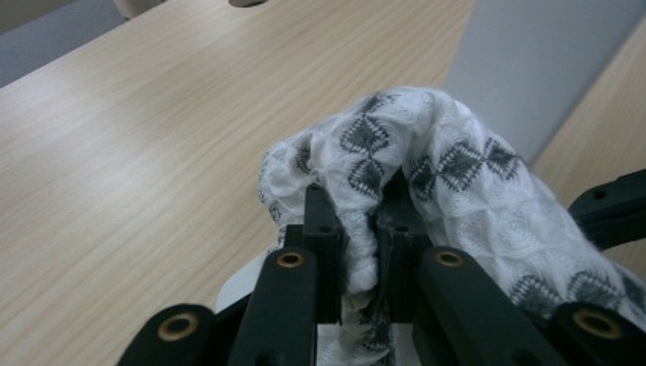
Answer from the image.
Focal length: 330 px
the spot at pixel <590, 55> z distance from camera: 3.1 in
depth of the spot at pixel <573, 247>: 2.5 in
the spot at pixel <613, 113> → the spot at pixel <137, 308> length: 11.4 in
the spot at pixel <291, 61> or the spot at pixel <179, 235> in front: the spot at pixel <179, 235>
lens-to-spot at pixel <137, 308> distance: 6.4 in
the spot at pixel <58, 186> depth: 8.5 in
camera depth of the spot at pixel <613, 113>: 7.9 in
